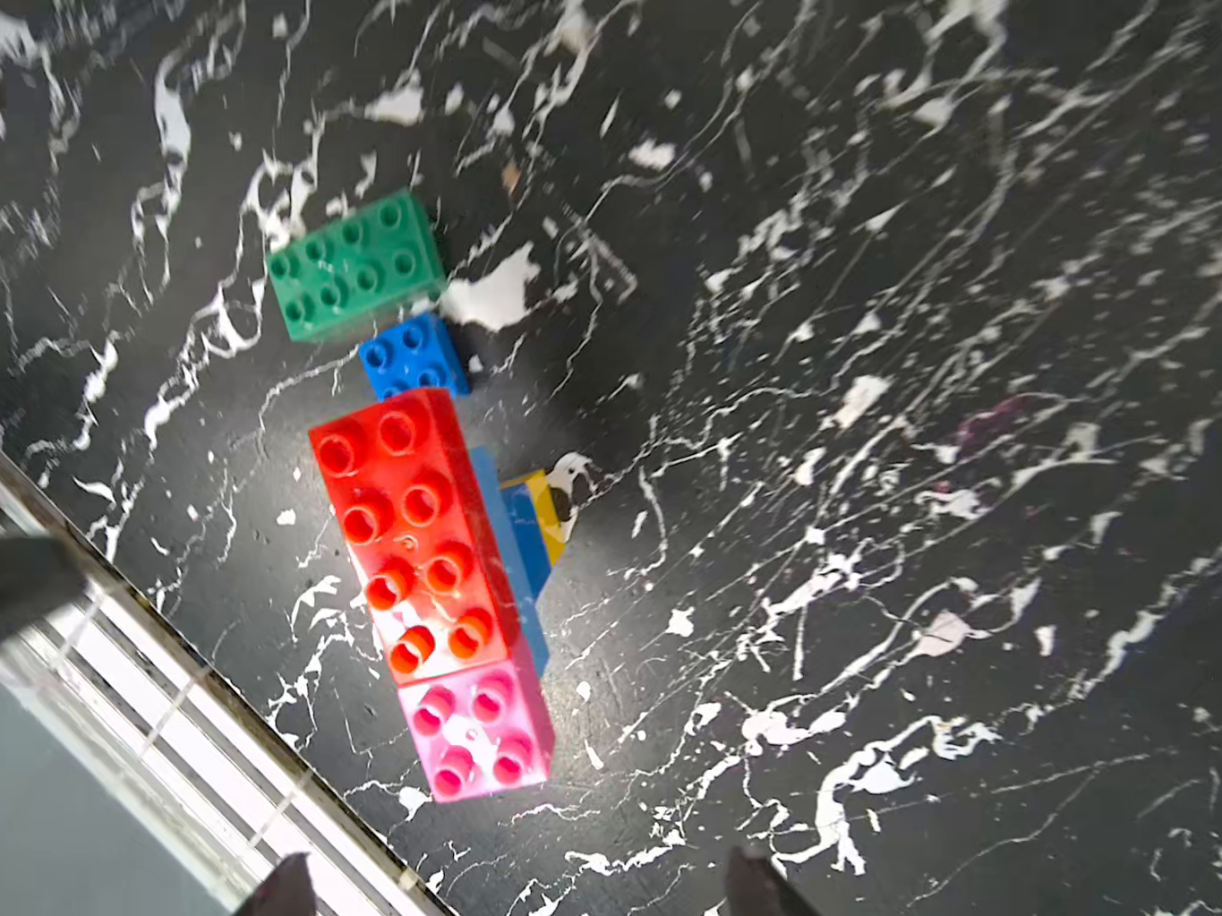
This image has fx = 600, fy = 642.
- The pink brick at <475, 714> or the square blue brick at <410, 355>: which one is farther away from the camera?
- the square blue brick
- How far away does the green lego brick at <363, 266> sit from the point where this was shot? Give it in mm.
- roughly 226 mm
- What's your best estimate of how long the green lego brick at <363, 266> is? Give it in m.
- roughly 0.067 m
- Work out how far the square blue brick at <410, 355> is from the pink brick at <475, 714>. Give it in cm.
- roughly 14.1 cm
